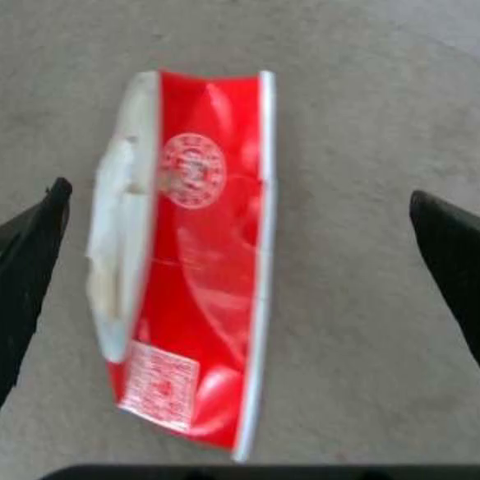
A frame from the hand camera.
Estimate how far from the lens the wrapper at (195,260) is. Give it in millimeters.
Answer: Estimated at 215 millimeters.
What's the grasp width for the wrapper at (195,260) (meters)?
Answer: It measures about 0.098 meters.
